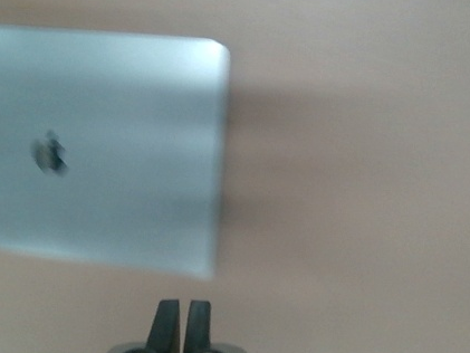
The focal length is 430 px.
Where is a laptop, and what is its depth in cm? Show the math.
Position in the image: (63, 158)
Endpoints: (38, 255), (54, 29)
Apparent span = sqrt((54 - 38)^2 + (255 - 29)^2) = 227 px
True span: about 21.5 cm
Distance = focal length * true span / apparent span = 430 * 21.5 / 227 = 40.7 cm
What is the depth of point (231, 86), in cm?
35.8
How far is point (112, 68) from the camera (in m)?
0.359
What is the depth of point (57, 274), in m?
0.437
